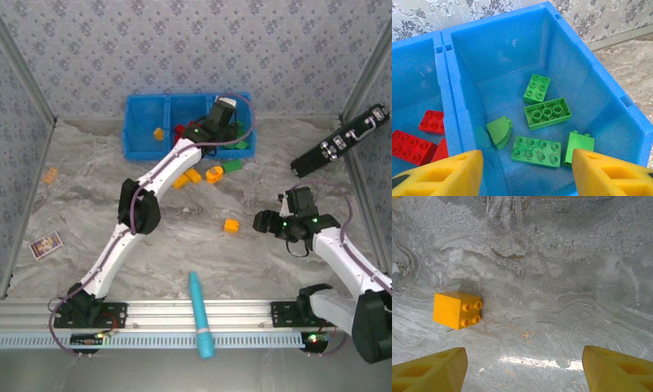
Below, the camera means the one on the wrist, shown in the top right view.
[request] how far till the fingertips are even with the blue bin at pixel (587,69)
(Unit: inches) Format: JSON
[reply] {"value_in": 4.1}
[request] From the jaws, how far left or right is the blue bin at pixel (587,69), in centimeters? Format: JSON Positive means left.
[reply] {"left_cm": -6.6}
